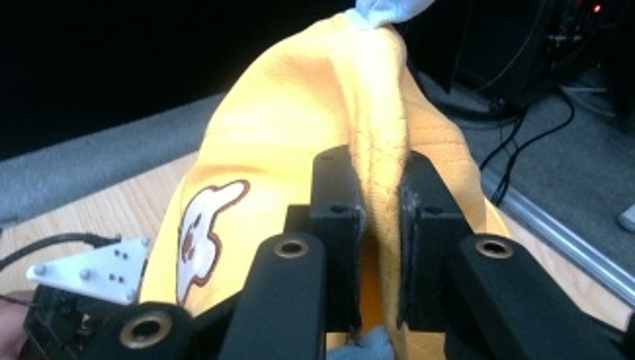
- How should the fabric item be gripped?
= Gently, by a pinched fold
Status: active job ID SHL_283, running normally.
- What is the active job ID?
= SHL_283
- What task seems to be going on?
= A gripper seems to be picking up or handling a soft fabric item.
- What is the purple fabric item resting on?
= The fabric item is yellow, not purple, and it is over a light wooden surface.
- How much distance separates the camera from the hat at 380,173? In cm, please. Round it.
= 10
